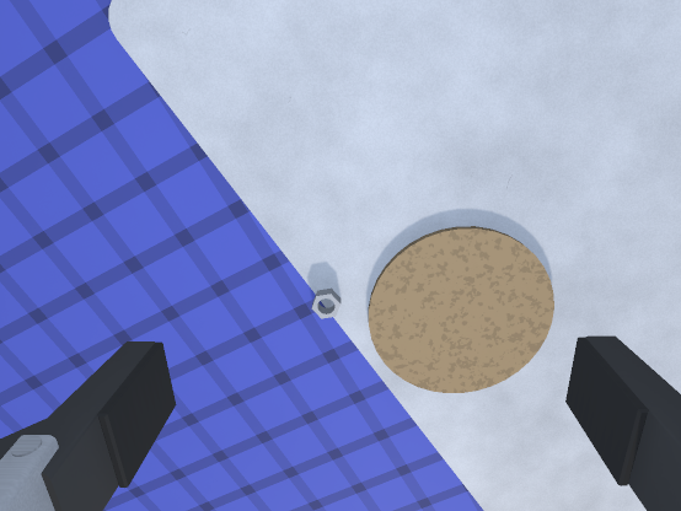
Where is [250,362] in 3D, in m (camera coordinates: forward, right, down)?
(0.242, -0.049, 0.058)

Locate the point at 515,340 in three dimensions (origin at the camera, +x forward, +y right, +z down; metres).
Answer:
(0.228, 0.092, 0.045)

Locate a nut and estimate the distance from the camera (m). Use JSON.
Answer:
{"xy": [326, 311], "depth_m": 0.225}

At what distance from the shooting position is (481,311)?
222 mm

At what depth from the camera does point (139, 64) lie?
190mm

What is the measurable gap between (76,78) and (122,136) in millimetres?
28

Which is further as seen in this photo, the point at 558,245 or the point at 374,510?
the point at 374,510

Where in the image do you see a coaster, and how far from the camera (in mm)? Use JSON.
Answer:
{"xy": [460, 310], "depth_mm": 222}

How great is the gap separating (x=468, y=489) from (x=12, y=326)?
275 mm

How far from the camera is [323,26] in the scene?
0.601 ft

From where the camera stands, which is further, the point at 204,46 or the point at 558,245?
the point at 558,245

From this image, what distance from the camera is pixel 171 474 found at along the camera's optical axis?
0.271m

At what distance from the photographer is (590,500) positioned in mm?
271

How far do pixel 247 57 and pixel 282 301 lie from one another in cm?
11.4

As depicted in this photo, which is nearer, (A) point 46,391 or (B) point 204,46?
(B) point 204,46

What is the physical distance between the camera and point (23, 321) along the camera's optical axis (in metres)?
0.236

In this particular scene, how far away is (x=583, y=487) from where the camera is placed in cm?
26.7

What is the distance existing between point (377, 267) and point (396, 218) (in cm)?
2.7

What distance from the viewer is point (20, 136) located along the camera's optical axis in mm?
203
